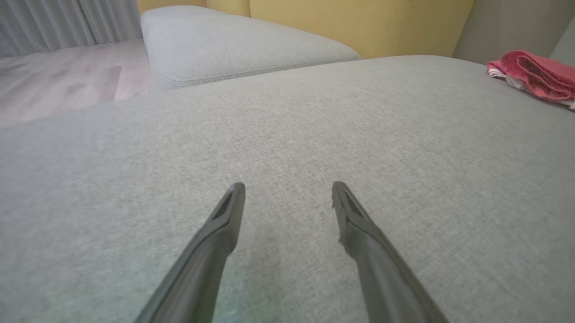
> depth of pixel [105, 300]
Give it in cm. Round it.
approximately 9 cm
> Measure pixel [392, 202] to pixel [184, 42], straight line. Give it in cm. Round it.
approximately 70 cm
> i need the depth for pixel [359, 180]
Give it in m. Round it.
approximately 0.14 m
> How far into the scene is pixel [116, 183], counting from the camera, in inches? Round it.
approximately 5 in
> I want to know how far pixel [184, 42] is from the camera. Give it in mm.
approximately 599 mm
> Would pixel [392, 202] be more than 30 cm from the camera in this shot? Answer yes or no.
no
